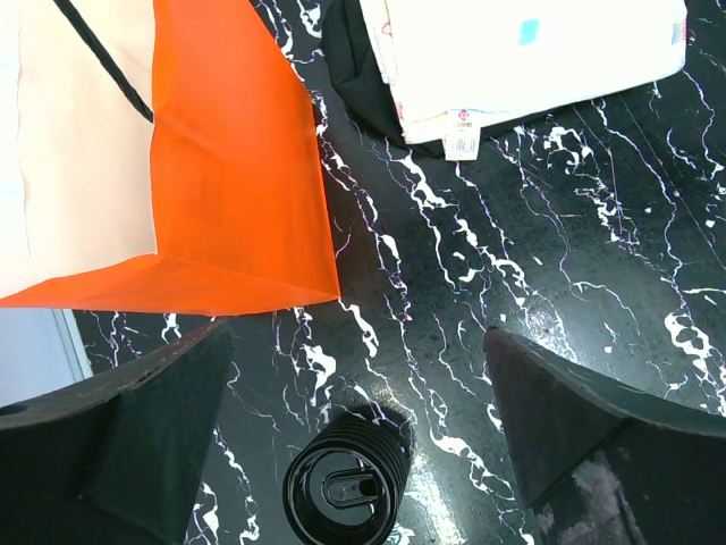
Who is nearer to the camera, the surface at (135, 263) or the surface at (271, 496)? Answer in a sentence. Answer: The surface at (135, 263) is in front.
For this image, determine the depth of the surface at (195, 304). No need to be exact. Answer in a sentence. Answer: It's roughly 29 cm from the lens.
Give me the difference in range between the surface at (61, 360) and the surface at (370, 87), the first being farther. No need to be exact. Tell me briefly. Answer: Roughly 7 cm farther from the camera.
Where along the depth axis is the surface at (306, 233), counting from the camera? No need to be exact. Tell me briefly. Answer: Roughly 36 cm.
Compute the depth of the surface at (512, 117) in camera coordinates. No need to be exact. Tell me briefly. Answer: Somewhere near 40 cm.
In three-dimensional space, how far apart are the surface at (512, 117) and the surface at (135, 263)? No need to be exact. Answer in a sentence. Answer: They're about 35 cm apart.
Any idea how far the surface at (195, 304) is from the surface at (370, 87)? No need to be exact. Tell me briefly. Answer: Roughly 26 cm.
